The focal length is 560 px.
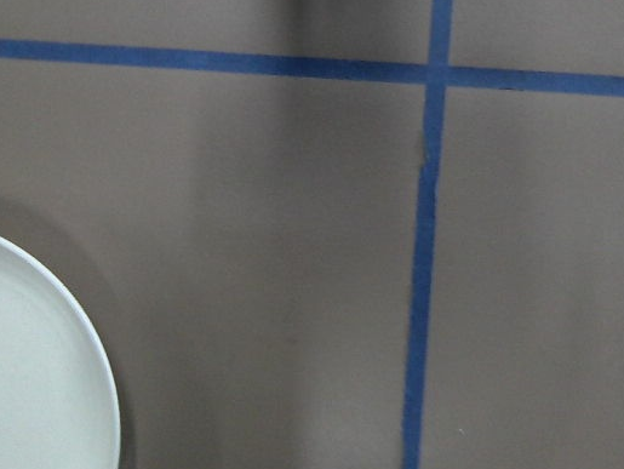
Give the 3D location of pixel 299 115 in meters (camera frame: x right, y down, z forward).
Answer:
(-0.006, -0.060, 0.279)

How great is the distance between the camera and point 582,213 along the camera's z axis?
276mm

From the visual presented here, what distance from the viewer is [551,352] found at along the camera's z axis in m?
0.281

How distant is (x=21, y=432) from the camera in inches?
11.49

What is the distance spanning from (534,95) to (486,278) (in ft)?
0.304

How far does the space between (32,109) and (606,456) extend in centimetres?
33.9

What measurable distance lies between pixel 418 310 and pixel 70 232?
18.3 centimetres

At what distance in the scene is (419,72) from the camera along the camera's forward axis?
275 millimetres

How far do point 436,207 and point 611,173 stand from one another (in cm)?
8.5

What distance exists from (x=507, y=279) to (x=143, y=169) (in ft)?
0.628

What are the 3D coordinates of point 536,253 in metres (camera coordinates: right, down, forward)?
(0.110, 0.009, 0.278)

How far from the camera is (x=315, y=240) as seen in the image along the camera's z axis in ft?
0.930

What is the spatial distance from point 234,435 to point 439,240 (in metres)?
0.145

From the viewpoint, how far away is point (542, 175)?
0.275m

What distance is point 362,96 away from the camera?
0.277m

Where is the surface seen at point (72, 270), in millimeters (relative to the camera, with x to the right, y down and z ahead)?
(-125, 19, 292)

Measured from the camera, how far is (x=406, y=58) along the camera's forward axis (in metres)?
0.275

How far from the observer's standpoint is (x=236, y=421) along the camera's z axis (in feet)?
0.956
